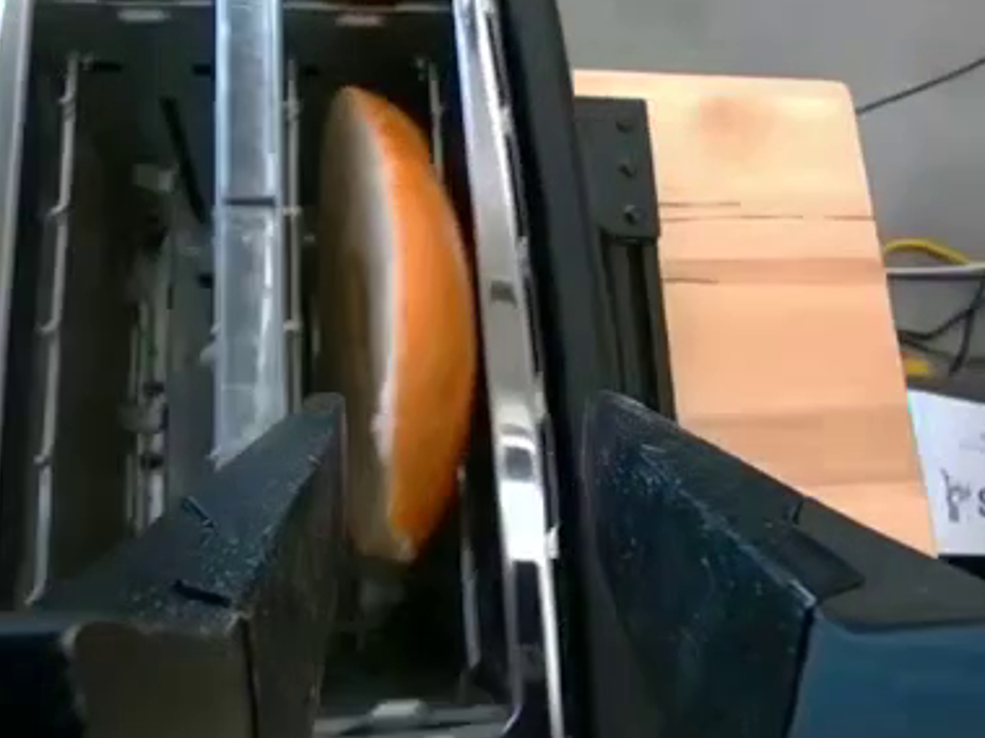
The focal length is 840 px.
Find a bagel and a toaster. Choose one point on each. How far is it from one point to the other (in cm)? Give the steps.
Bagel: at (406, 352), depth ≈ 15.8 cm
Toaster: at (227, 222), depth ≈ 16.8 cm
Difference in the image plane ≈ 4.4 cm
Depth difference = 16.8 − 15.8 = 1.0 cm
Distance = √(difference in the image plane² + depth difference²) = √(4.4² + 1.0²) = 4.5 cm
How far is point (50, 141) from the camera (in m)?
0.177
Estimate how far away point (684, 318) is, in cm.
35.7
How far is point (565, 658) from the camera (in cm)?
15.5
